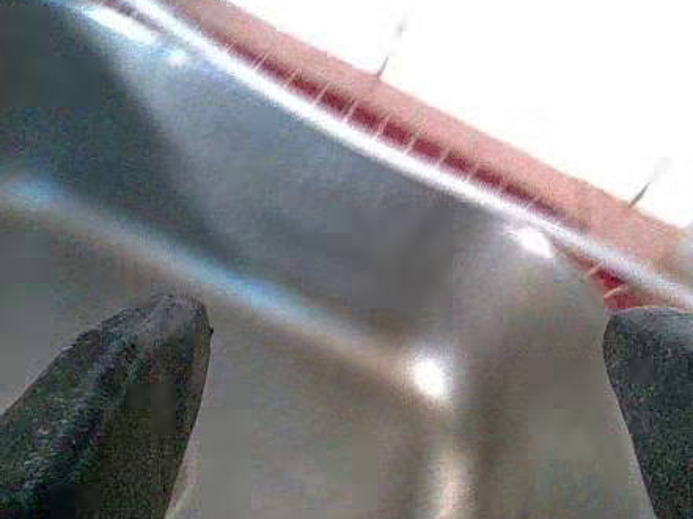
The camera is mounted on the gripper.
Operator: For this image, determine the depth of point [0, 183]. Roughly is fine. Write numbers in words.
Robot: thirty-nine centimetres
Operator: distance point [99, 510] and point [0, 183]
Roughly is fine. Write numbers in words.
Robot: thirty-eight centimetres
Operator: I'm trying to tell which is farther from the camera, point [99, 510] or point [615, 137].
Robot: point [615, 137]
